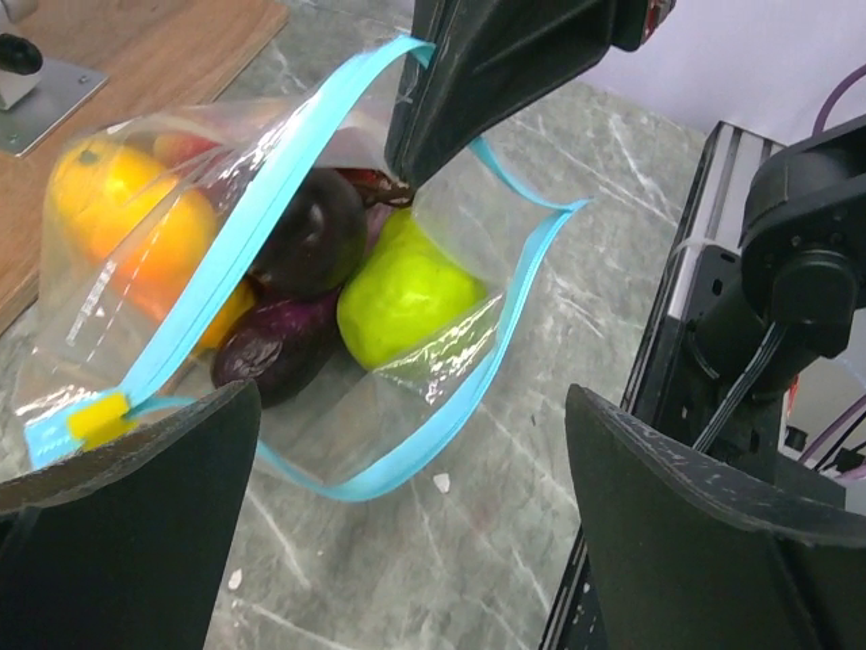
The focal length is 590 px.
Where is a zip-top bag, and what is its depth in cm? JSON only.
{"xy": [299, 305], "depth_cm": 27.6}
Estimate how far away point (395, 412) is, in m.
0.233
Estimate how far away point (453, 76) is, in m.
0.160
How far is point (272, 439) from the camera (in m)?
0.297
